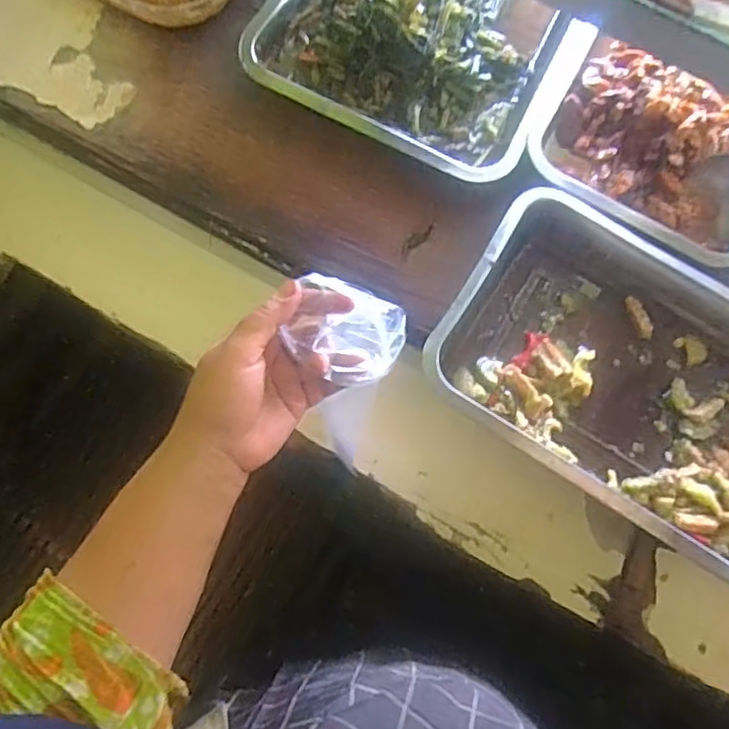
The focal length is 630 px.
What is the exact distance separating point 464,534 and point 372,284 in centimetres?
21.3

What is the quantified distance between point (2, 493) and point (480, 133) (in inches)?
33.08

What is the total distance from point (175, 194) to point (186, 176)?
0.017 meters

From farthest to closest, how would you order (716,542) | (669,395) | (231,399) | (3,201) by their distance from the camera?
(3,201) > (669,395) > (716,542) > (231,399)

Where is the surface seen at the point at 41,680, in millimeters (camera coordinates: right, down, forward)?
(-166, 161, 324)

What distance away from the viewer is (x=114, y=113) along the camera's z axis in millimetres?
518

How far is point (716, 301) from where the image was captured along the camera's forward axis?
19.76 inches

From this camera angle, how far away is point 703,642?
504 millimetres

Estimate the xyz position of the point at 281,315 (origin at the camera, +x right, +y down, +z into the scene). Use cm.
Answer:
(-4.8, -2.9, 35.9)

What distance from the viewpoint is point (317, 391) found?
41.4 centimetres

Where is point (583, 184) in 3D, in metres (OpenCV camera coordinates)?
(0.184, -0.152, 0.525)

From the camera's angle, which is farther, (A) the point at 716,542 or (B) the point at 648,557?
(B) the point at 648,557

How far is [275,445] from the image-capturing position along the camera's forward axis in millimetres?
387

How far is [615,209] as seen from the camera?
51.5 centimetres

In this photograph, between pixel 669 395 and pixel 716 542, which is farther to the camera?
pixel 669 395

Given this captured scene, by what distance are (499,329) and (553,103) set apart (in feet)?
0.663

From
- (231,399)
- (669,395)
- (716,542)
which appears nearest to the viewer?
(231,399)

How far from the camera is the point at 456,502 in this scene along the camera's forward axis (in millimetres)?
517

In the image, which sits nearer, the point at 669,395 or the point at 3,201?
the point at 669,395

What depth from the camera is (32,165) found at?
2.000 ft

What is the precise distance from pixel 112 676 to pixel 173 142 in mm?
398

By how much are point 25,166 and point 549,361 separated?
20.96 inches

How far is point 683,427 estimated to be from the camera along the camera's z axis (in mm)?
498
